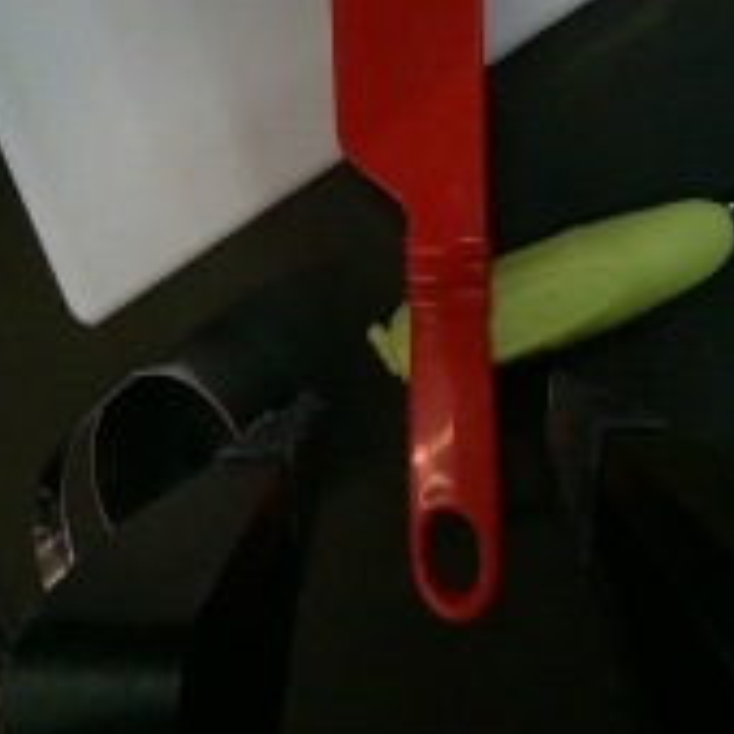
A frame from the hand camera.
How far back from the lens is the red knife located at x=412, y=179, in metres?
about 0.150 metres
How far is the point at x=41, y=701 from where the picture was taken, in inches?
about 2.9 inches
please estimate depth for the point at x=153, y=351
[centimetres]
about 21.2 centimetres
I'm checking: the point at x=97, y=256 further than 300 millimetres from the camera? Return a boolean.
false
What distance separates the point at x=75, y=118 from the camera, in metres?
about 0.198 metres
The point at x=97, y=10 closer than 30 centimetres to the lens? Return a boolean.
true
